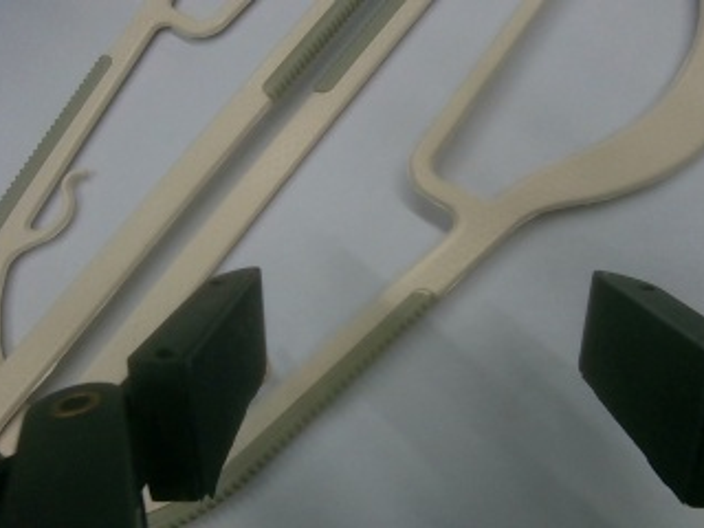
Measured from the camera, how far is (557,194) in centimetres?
13.2

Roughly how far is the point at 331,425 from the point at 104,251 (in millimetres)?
87

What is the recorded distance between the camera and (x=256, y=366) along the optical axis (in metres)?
0.091

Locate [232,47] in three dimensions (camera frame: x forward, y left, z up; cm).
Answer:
(17.0, 4.2, 7.6)

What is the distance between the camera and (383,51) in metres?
0.159

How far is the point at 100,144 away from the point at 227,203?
5.3 centimetres

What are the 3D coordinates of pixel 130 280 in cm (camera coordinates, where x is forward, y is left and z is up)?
(14.5, 6.5, -0.5)

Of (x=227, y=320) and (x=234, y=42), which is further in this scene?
(x=234, y=42)

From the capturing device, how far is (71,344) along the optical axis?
140 millimetres

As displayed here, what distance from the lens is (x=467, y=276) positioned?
0.130 meters

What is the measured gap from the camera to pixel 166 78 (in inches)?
6.66

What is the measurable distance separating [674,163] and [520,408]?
8.2 centimetres

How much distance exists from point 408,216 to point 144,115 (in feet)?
0.319

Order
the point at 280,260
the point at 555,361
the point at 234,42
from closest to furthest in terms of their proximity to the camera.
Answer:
1. the point at 555,361
2. the point at 280,260
3. the point at 234,42

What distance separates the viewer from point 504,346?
12.2 centimetres

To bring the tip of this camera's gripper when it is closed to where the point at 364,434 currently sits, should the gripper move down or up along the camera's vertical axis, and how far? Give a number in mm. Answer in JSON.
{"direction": "down", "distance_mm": 36}

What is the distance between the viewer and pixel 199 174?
15.3 centimetres

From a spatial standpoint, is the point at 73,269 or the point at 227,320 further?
the point at 73,269

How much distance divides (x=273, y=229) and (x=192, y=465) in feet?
0.276

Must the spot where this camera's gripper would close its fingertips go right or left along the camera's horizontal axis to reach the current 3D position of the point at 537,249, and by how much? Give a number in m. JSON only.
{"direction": "right", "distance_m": 0.036}

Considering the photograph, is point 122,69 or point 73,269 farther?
point 122,69

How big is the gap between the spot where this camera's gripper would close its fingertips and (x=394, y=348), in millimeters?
22

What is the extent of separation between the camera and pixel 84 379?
0.442 feet

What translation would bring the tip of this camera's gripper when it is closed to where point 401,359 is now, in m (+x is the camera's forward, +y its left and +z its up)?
(0.013, 0.002, -0.019)

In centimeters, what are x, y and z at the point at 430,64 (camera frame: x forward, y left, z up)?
(15.5, -2.6, 6.5)

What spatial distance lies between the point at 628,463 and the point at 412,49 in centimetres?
13.6

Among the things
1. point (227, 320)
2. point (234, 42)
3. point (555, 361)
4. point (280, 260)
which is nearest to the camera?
point (227, 320)
